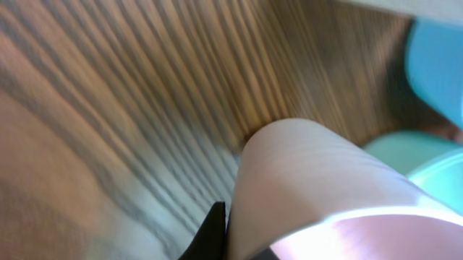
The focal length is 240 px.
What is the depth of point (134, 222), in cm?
15.7
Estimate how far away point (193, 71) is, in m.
0.12
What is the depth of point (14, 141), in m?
0.11
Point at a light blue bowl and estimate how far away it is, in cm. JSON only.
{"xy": [435, 49], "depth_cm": 12.1}
